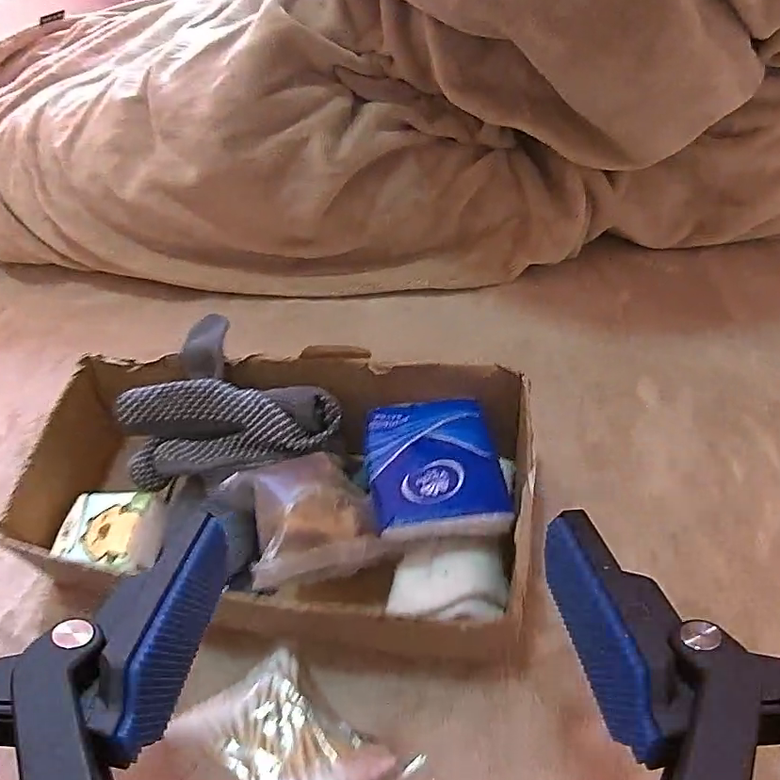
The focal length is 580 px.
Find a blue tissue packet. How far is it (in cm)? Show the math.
Position in the image: (433, 461)
Opposite edges: (368, 478), (499, 464)
Size in pixels = sqrt((499 - 368)^2 + (478 - 464)^2) = 132 px
Physical size: about 5.6 cm
Depth = focal length * physical size / size in pixels = 580 * 5.6 / 132 = 24.6 cm
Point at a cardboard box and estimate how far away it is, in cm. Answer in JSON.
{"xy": [77, 456], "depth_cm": 30.5}
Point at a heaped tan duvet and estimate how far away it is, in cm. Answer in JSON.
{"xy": [575, 1], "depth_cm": 23.6}
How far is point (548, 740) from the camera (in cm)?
20.2
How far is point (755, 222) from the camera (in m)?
0.386
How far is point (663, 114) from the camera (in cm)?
29.2
